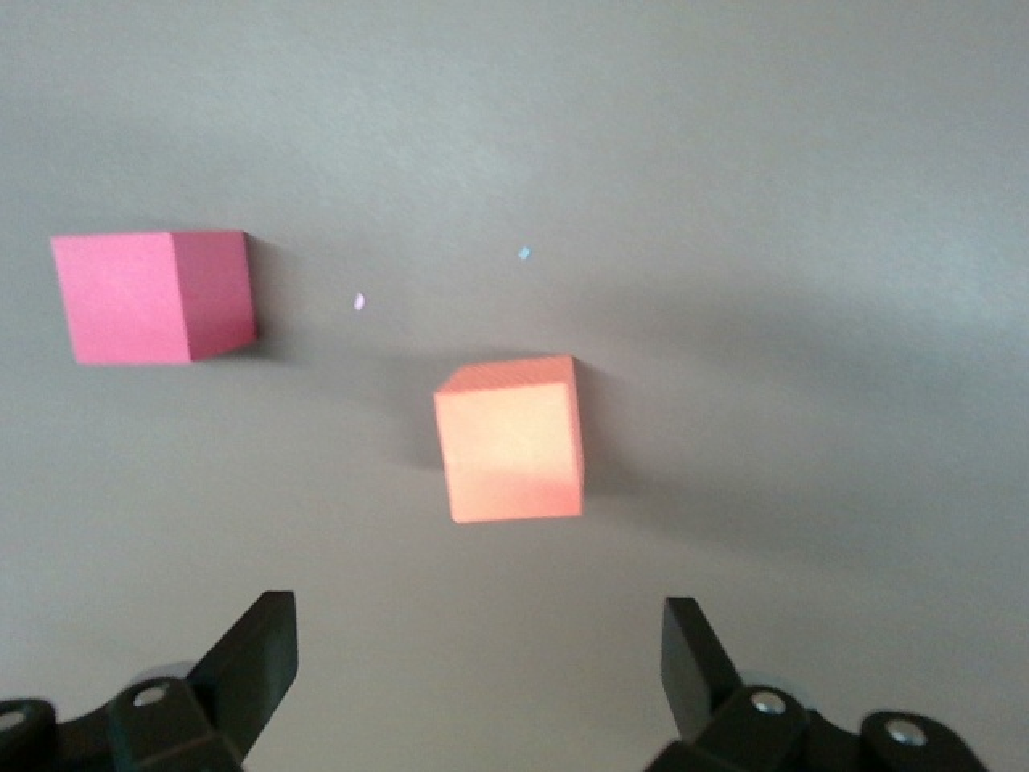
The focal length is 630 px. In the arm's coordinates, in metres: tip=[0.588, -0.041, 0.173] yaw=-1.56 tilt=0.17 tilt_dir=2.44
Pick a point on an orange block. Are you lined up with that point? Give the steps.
Orange block: at (505, 414)
Where the gripper would land: (525, 474)
Gap right in the picture ≈ -0.009 m
Gap up in the picture ≈ 0.028 m
Picture right, in the arm's axes = (cos(yaw), sin(yaw)) = (cos(-1.56), sin(-1.56)) = (0.011, -1.000)
Picture up, in the arm's axes = (-sin(yaw), cos(yaw)) = (1.000, 0.011)
Move = gap right * picture right + gap up * picture up = -0.009 * (0.011, -1.000) + 0.028 * (1.000, 0.011) = (0.028, 0.009) m
Target = tip + move = (0.588, -0.041) + (0.028, 0.009) = (0.616, -0.032) m
Length of the move = sqrt(0.028^2 + 0.009^2) = 0.029 m
Lined up (within 0.02 m)? 0.029 >= 0.02, so no
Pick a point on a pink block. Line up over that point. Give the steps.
Pink block: at (151, 298)
Where the gripper would land: (525, 474)
Gap right in the picture ≈ -0.169 m
Gap up in the picture ≈ 0.082 m
Picture right, in the arm's axes = (cos(yaw), sin(yaw)) = (cos(-1.56), sin(-1.56)) = (0.011, -1.000)
Picture up, in the arm's axes = (-sin(yaw), cos(yaw)) = (1.000, 0.011)
Move = gap right * picture right + gap up * picture up = -0.169 * (0.011, -1.000) + 0.082 * (1.000, 0.011) = (0.080, 0.170) m
Target = tip + move = (0.588, -0.041) + (0.080, 0.170) = (0.668, 0.129) m
Length of the move = sqrt(0.080^2 + 0.170^2) = 0.188 m
Lined up before moving (within 0.02 m)? 0.188 >= 0.02, so no
